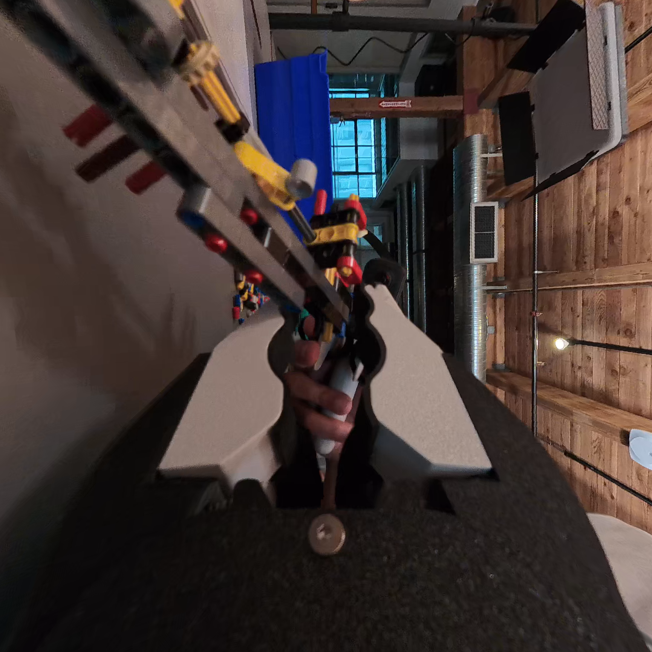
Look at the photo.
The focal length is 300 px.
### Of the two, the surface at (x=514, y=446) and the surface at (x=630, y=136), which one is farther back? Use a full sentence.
Of the surface at (x=514, y=446) and the surface at (x=630, y=136), the one farther from the camera is the surface at (x=630, y=136).

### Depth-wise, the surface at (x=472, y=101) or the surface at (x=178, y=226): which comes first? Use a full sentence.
Of the surface at (x=472, y=101) and the surface at (x=178, y=226), nearest the camera position is the surface at (x=178, y=226).

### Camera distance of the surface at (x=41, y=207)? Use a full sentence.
The surface at (x=41, y=207) sits 8.1cm from the camera.

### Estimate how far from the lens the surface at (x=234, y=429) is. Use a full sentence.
The surface at (x=234, y=429) appears at a camera distance of 7.2cm.

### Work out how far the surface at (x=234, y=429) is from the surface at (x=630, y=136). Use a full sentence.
The distance from the surface at (x=234, y=429) to the surface at (x=630, y=136) is 388.9cm.

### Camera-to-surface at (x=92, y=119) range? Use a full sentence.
The depth at the surface at (x=92, y=119) is 6.2cm.

